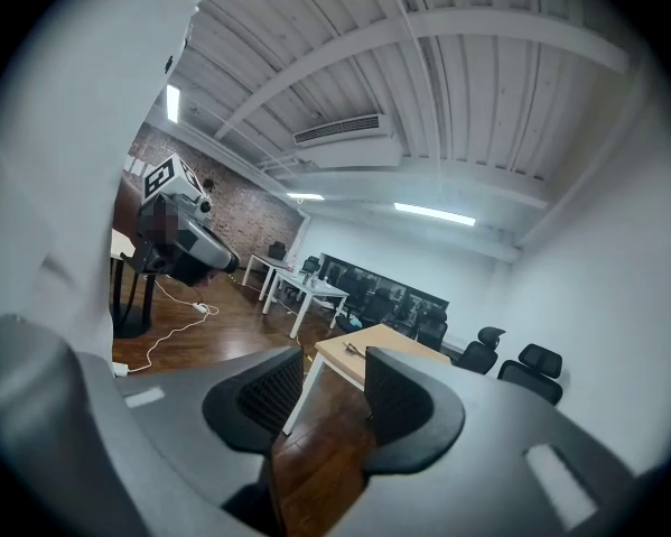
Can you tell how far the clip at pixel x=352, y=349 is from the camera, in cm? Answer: 79.5
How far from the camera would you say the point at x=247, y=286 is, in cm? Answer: 300.6
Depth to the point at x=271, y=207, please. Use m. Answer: 3.868
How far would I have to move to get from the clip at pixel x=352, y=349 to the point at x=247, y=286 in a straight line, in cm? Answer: 283.7
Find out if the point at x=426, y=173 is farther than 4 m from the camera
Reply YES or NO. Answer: NO
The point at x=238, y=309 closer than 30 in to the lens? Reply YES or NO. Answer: NO
